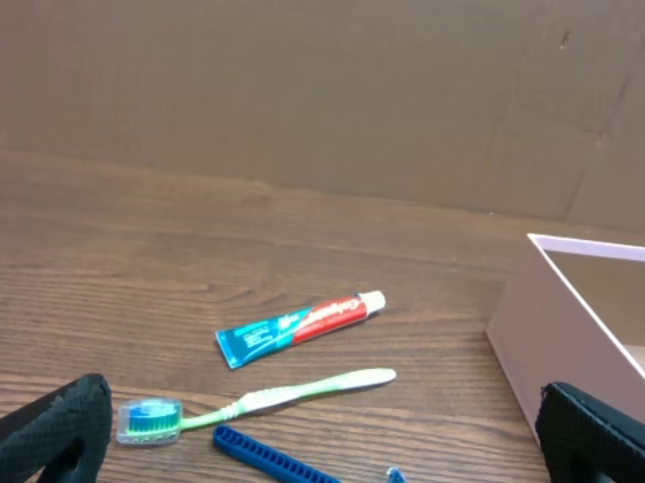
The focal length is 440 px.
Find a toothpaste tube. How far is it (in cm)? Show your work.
Location: (297, 326)
Endpoints: (222, 351), (381, 307)
Size in the image = sqrt((381 - 222)^2 + (351 - 307)^2) = 165 px
True size: about 14.0 cm
Distance = focal length * true size / size in the image = 440 * 14.0 / 165 = 37.3 cm
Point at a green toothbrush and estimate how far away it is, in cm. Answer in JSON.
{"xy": [266, 400], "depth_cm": 28.6}
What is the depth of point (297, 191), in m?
0.602
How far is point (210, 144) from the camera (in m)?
0.584
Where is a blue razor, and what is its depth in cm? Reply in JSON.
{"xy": [280, 460], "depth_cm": 24.8}
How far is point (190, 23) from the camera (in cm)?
50.9
